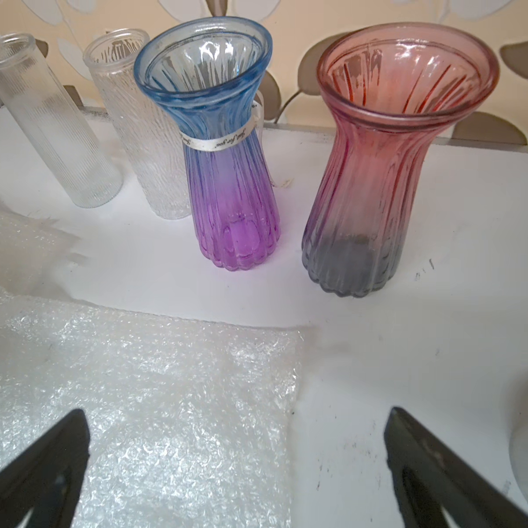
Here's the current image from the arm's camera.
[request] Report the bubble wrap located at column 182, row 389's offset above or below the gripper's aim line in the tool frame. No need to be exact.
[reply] It's 0.16 m down in the gripper's frame.
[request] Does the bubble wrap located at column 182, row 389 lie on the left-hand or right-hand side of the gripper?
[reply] Left for the bubble wrap located at column 182, row 389.
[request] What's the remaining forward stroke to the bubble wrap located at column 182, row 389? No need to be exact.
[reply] That'd be 0.15 m.
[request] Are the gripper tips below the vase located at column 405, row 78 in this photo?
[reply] Yes.
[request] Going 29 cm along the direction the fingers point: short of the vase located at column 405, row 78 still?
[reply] No.
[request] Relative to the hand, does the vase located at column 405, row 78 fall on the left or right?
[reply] For the vase located at column 405, row 78, it's right.
